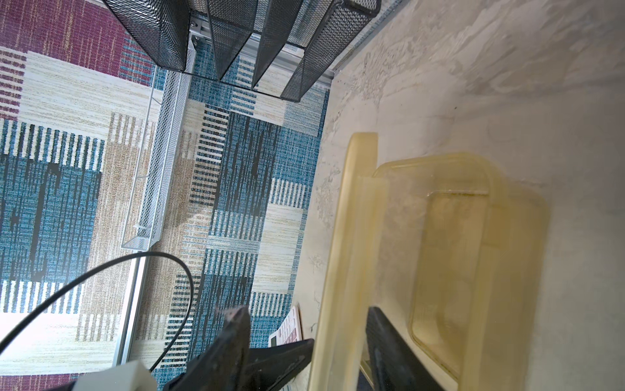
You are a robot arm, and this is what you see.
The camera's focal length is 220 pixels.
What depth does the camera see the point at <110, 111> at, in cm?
51.6cm
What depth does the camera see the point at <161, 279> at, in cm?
58.3cm
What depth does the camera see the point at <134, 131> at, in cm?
53.3cm
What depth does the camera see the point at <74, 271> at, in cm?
52.3cm
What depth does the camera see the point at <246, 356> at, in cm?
8.7cm
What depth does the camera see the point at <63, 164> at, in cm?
50.0cm
